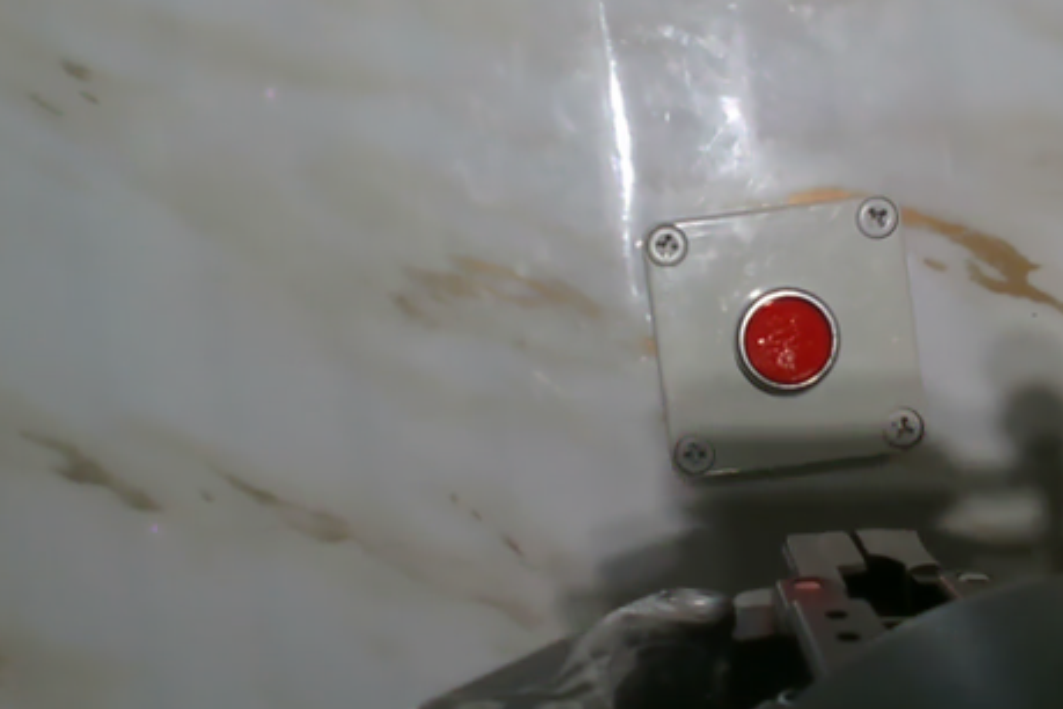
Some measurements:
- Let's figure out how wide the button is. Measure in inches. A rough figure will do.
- That'd be about 1 in.
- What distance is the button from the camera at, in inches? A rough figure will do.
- About 11 in from the camera.
